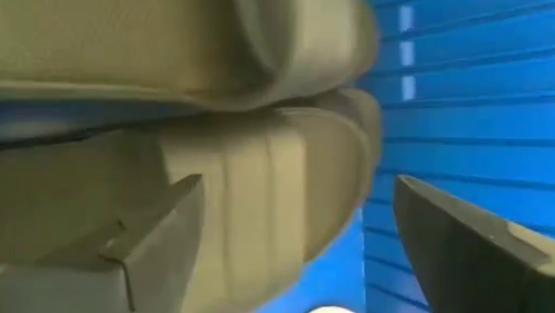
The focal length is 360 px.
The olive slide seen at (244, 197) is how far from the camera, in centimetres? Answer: ~17.0 centimeters
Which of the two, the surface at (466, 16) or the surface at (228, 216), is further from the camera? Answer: The surface at (466, 16)
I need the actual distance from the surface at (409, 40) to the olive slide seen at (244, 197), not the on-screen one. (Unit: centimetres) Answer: ~23.1 centimeters
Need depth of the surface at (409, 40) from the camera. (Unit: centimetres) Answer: ~31.6 centimeters
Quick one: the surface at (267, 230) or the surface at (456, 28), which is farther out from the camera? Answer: The surface at (456, 28)
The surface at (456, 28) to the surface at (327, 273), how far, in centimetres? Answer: ~24.3 centimeters
